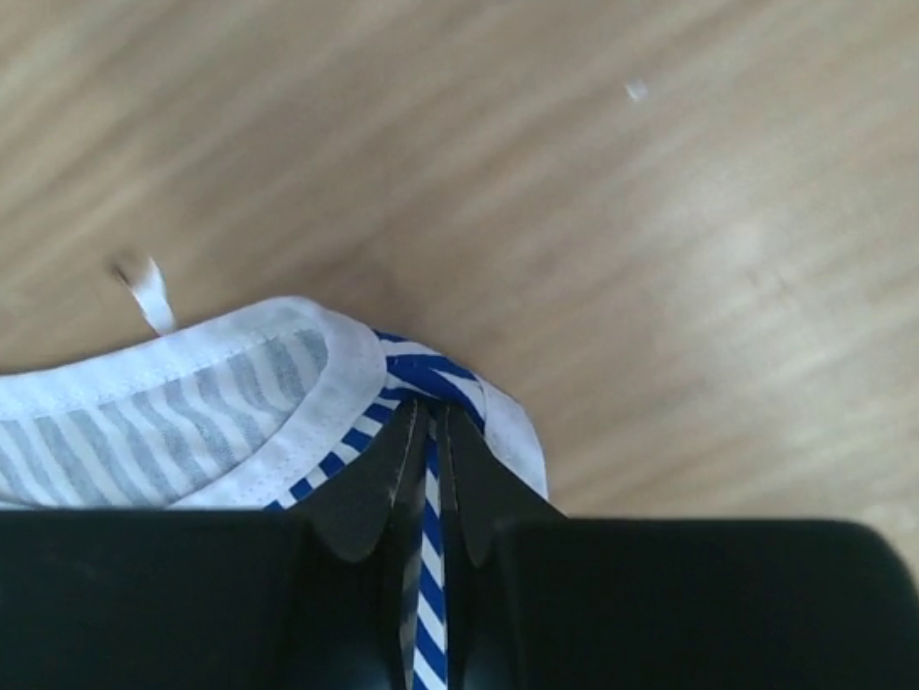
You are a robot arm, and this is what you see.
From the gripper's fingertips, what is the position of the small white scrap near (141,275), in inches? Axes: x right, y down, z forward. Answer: (-2.7, -1.3, 0.3)
